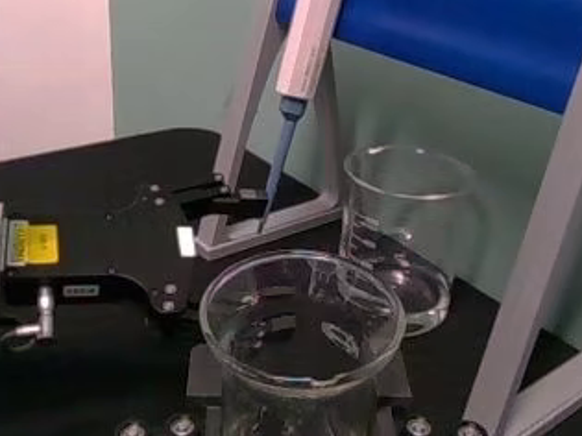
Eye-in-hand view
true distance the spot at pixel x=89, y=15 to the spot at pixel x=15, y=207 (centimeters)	46.4
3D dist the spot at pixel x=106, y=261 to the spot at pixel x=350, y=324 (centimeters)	22.1
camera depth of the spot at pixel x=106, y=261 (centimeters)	37.0
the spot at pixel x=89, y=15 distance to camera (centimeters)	103.5
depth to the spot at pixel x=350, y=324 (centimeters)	17.6
